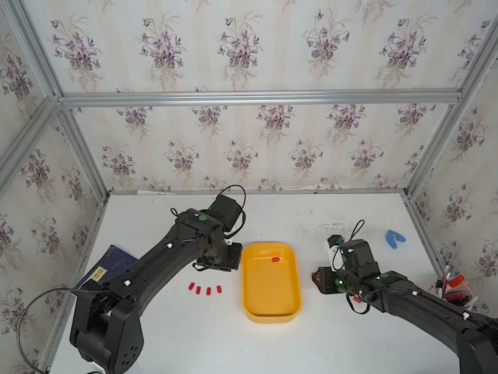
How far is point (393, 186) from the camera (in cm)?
127.2
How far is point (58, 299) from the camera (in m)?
0.981
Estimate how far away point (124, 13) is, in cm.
81.9
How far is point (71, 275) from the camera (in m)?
1.047
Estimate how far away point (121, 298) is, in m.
0.465
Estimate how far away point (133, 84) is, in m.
0.954
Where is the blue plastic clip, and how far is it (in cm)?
(391, 235), 108.4 cm
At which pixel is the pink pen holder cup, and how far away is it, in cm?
(457, 290), 86.1 cm
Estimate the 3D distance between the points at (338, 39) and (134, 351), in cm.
89.6
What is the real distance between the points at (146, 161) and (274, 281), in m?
0.621
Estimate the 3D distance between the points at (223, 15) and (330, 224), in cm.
71.1
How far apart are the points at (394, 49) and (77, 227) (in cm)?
111.9
